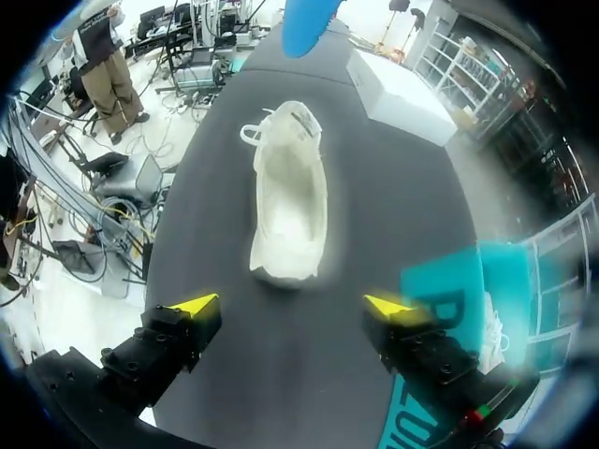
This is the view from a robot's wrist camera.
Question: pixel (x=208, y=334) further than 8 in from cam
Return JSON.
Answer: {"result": false}

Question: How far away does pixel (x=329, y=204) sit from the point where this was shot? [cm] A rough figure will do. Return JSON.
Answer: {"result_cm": 32}

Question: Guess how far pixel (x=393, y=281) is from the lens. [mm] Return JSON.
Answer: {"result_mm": 284}

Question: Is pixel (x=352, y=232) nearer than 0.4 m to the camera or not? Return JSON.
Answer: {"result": true}

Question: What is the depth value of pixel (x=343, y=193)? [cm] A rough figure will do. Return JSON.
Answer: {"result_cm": 33}

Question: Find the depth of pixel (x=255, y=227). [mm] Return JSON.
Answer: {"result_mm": 284}

